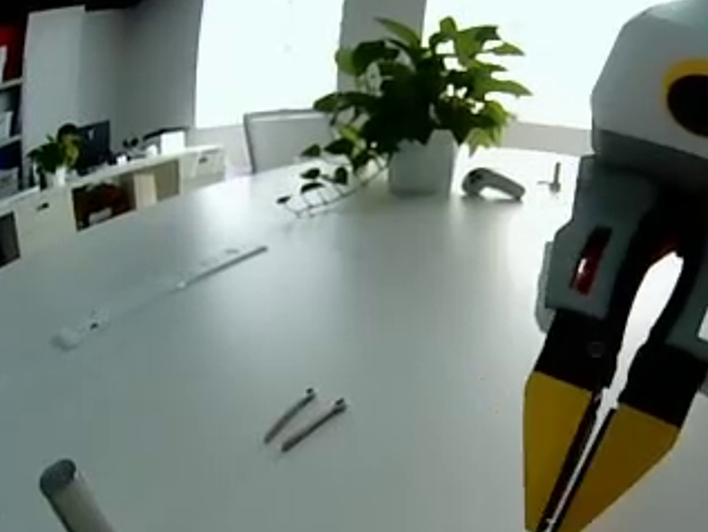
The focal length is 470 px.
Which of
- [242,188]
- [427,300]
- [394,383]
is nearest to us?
[394,383]

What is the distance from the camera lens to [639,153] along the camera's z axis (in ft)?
0.362

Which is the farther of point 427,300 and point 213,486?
point 427,300

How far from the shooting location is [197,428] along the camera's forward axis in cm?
26.9

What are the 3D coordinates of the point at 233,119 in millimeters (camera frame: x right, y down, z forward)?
(-1102, -1252, 3880)

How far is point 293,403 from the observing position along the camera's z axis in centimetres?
28.6

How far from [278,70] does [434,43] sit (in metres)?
2.935

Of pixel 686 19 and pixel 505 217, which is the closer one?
pixel 686 19

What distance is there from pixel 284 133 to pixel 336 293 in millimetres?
1473

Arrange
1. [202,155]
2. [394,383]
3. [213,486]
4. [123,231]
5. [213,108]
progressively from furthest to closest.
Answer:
[213,108]
[202,155]
[123,231]
[394,383]
[213,486]

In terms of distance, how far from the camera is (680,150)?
0.094m

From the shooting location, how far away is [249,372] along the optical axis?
0.327m

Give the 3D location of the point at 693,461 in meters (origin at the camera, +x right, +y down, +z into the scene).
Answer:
(0.179, 0.104, 0.190)

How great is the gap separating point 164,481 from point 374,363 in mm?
164

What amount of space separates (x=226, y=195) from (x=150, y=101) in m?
4.367

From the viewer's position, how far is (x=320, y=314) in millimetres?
409

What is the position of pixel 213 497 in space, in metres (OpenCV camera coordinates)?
(-0.079, 0.109, 0.214)

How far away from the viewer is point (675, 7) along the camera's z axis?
0.277ft

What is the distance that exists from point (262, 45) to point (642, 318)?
3798 mm

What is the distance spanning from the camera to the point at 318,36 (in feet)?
10.387

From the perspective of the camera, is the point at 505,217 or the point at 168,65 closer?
the point at 505,217

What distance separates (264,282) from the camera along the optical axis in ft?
1.627

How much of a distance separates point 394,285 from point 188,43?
14.883 ft
